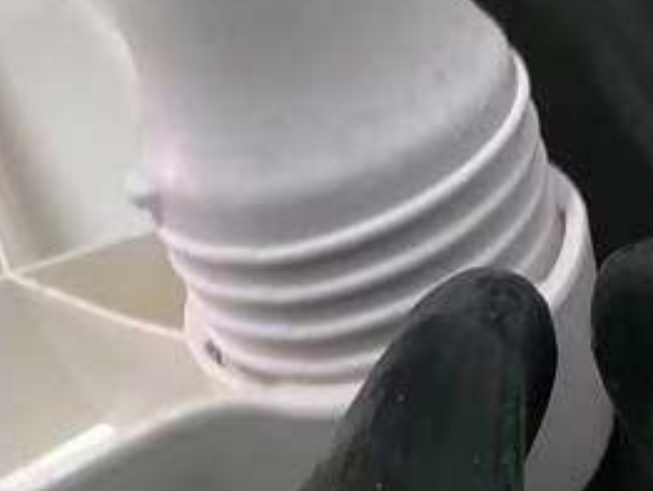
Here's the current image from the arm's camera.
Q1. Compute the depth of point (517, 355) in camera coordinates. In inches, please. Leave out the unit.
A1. 3.2

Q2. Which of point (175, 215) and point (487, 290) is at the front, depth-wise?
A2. point (487, 290)

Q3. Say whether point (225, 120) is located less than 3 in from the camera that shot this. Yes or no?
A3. no

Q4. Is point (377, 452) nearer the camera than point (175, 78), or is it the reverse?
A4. point (377, 452)

